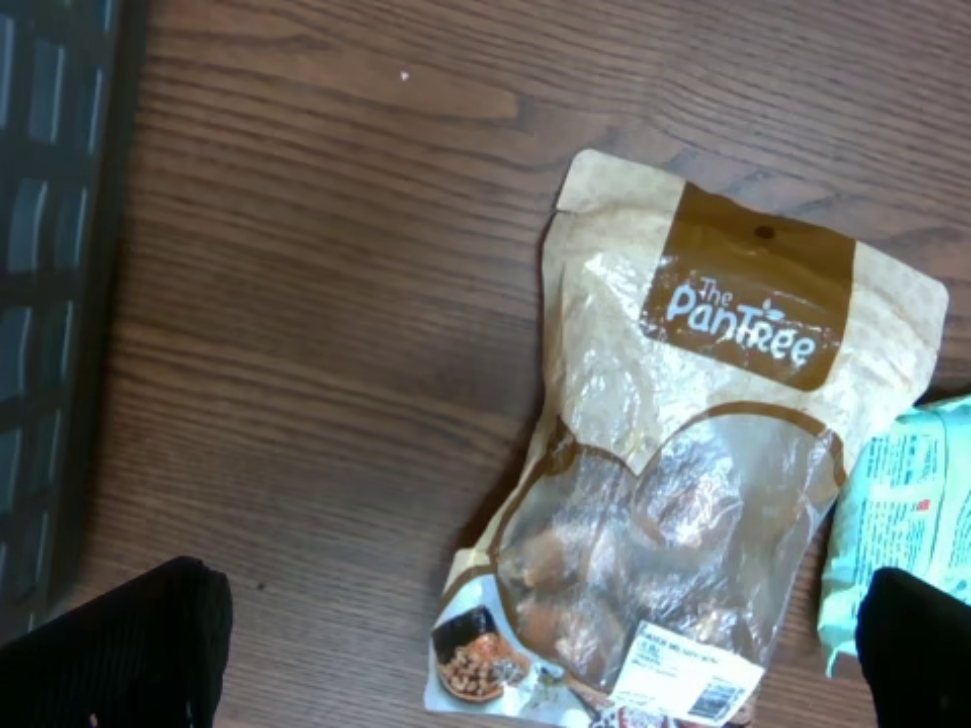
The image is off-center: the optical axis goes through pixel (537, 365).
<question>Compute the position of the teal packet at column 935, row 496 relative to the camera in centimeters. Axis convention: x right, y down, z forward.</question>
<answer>(15.6, 5.1, 25.4)</answer>
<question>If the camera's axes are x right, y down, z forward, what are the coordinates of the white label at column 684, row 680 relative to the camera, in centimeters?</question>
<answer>(5.6, 12.0, 24.9)</answer>
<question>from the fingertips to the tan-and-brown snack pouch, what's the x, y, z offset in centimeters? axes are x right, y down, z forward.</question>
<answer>(7.4, -4.5, 13.7)</answer>
